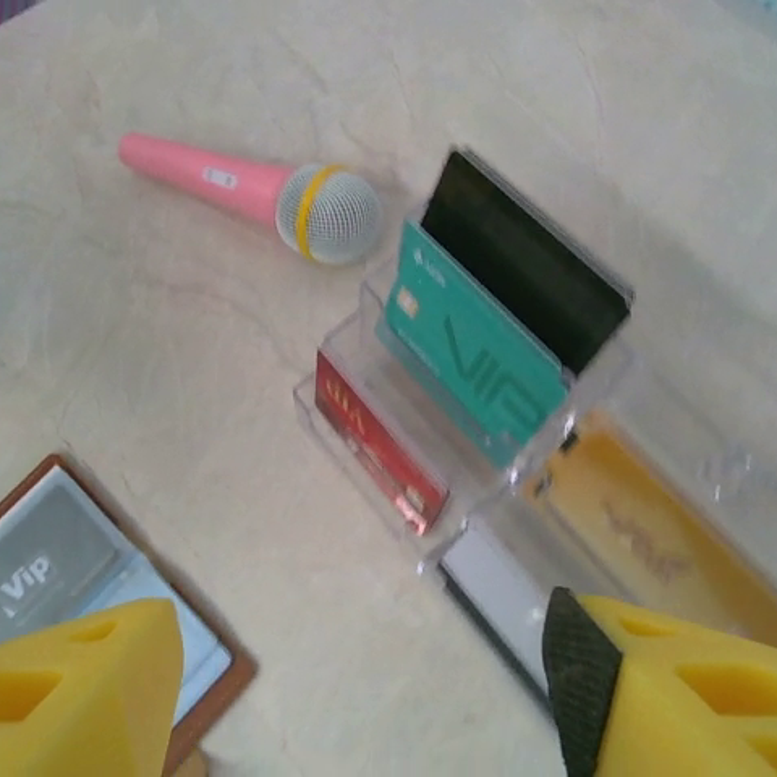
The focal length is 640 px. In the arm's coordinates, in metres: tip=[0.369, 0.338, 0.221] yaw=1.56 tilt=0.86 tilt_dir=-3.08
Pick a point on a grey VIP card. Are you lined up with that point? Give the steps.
Grey VIP card: pixel (34, 567)
Spot straight below the gripper: (410, 650)
Offset right in the picture ≈ -0.180 m
Offset up in the picture ≈ 0.039 m
Picture right, in the arm's axes = (cos(yaw), sin(yaw)) = (cos(1.56), sin(1.56)) = (0.011, 1.000)
Picture up, in the arm's axes = (-sin(yaw), cos(yaw)) = (-1.000, 0.011)
Move = offset right · picture right + offset up · picture up = -0.180 · (0.011, 1.000) + 0.039 · (-1.000, 0.011) = (-0.041, -0.180) m
Target = tip + move = (0.369, 0.338) + (-0.041, -0.180) = (0.328, 0.158) m
Length of the move = √((-0.041)² + (-0.180)²) = 0.185 m
Lined up (within 0.02 m)? 0.185 ≥ 0.02, so no
